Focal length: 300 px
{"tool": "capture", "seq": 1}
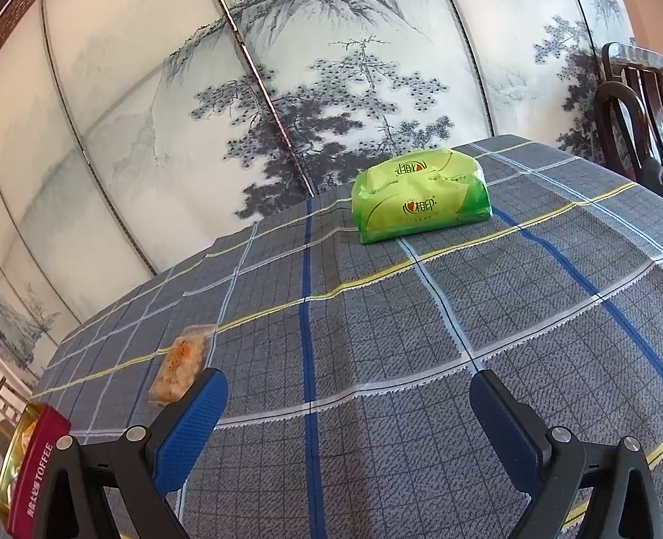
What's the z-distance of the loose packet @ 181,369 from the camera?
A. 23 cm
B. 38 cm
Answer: A
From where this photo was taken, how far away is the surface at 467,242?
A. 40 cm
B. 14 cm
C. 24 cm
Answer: C
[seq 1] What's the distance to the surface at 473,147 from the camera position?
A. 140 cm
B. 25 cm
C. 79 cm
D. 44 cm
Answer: D
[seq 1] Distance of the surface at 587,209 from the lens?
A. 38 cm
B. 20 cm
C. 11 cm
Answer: B
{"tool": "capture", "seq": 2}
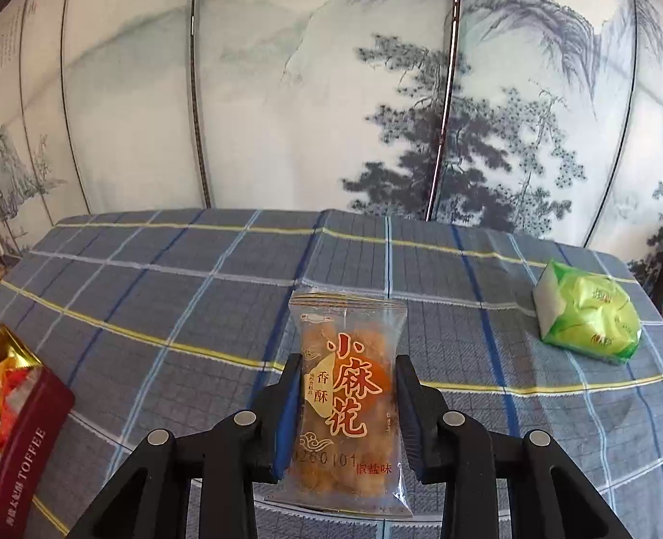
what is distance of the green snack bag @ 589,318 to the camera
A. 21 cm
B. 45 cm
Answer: A
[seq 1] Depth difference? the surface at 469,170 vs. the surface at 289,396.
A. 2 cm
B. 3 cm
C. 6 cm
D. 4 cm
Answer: C
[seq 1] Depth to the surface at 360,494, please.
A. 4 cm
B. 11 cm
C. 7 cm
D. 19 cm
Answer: B
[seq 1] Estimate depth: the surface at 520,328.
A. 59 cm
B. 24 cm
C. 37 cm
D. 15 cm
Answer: D
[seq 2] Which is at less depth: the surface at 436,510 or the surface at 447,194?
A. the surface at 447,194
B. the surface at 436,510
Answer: B
